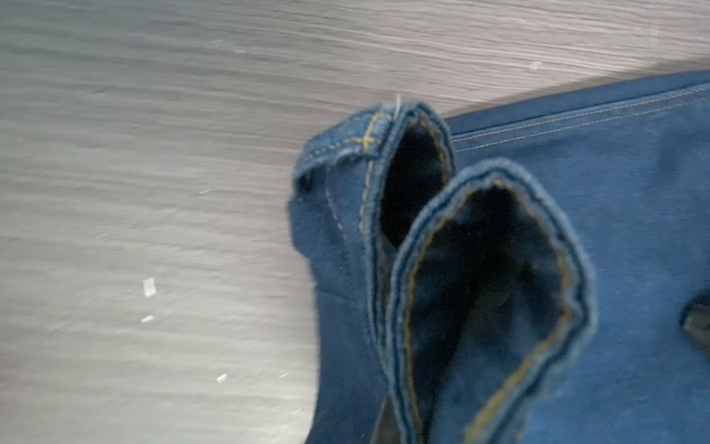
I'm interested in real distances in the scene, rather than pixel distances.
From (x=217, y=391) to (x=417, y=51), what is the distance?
23.3cm

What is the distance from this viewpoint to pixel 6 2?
0.250 metres

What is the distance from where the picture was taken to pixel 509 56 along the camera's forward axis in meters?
0.207

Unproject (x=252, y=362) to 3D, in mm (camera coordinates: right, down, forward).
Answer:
(-60, 81, 231)

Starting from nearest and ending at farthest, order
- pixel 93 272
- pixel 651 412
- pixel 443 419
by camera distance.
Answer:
1. pixel 443 419
2. pixel 651 412
3. pixel 93 272

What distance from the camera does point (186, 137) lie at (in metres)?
0.236

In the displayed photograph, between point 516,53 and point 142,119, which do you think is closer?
point 516,53

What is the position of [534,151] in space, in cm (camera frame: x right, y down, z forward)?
(11.1, -4.1, 19.7)

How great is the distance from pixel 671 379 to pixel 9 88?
430 mm

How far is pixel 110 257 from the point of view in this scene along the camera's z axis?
24.2cm

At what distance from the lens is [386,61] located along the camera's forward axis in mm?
219

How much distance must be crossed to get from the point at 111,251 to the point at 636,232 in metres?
0.318

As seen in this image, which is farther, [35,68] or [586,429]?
[35,68]

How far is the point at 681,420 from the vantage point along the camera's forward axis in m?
0.179

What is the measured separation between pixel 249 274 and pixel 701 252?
0.914ft

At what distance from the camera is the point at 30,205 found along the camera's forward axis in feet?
0.815

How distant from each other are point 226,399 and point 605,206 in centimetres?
25.7

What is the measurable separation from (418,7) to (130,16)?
0.578 ft

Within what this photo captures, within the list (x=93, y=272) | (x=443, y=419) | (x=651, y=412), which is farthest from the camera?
(x=93, y=272)

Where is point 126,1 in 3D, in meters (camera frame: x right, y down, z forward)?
(-0.135, -0.125, 0.240)

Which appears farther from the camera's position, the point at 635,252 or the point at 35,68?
the point at 35,68

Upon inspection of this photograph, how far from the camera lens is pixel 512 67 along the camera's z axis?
207 mm

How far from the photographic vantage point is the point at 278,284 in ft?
0.749
